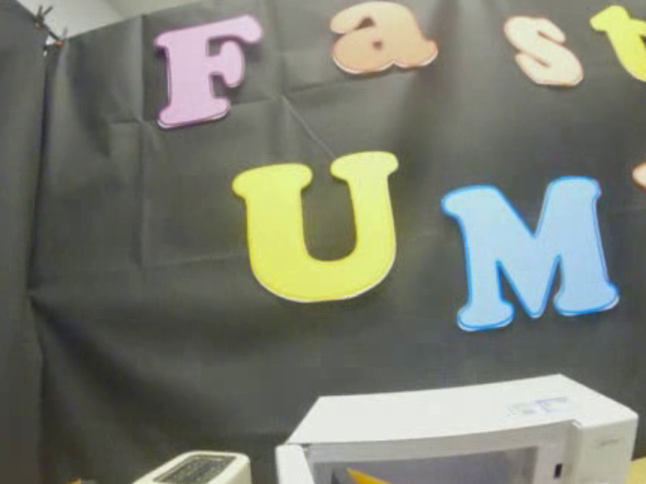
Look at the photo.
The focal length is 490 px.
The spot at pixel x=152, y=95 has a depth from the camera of 116.8 centimeters.
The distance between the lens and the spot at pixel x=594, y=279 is 93.0 centimeters.
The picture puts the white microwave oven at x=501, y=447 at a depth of 48.9 centimeters.
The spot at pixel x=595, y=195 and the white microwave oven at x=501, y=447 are 74.8 centimeters apart.
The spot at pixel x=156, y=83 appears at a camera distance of 117.9 centimeters.
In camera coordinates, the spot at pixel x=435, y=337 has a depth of 94.1 centimeters.
